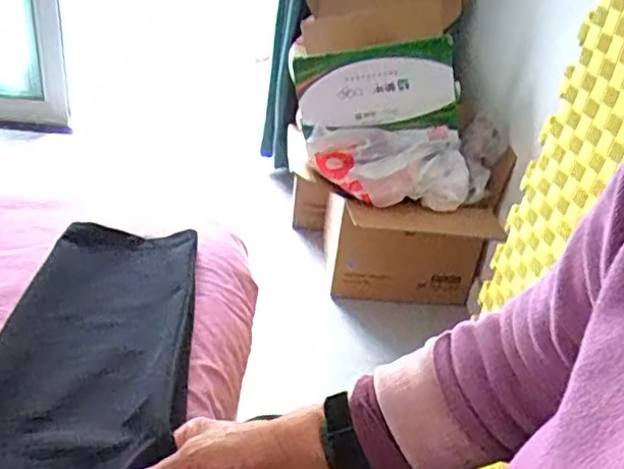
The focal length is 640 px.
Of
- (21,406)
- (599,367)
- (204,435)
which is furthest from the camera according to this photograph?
(21,406)

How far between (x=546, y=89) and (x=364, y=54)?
46.6 cm

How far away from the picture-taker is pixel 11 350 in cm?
65.2

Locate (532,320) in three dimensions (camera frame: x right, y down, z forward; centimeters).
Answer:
(13.2, 5.2, 38.7)

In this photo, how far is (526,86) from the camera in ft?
4.988

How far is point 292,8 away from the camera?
2059mm

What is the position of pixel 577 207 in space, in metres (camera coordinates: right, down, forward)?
(0.378, -0.038, 0.917)

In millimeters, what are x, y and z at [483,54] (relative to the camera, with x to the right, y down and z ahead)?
(430, -450, 1613)

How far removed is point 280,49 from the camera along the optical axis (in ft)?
6.943

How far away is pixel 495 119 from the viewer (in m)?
1.537

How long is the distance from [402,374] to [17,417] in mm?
366

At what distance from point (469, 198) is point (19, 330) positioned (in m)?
1.079

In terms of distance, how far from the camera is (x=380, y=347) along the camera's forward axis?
174.3cm

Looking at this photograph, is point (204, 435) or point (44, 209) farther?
point (44, 209)

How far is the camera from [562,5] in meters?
1.507

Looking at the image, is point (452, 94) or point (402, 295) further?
point (402, 295)

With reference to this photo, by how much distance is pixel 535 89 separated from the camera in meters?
1.516

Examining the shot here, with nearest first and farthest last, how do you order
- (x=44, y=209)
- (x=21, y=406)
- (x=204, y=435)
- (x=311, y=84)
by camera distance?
(x=204, y=435), (x=21, y=406), (x=44, y=209), (x=311, y=84)

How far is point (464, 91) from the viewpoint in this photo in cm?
157.3

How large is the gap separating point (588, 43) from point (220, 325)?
0.636m

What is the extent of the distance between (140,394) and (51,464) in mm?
95

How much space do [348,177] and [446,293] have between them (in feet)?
1.422

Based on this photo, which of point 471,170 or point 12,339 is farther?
point 471,170
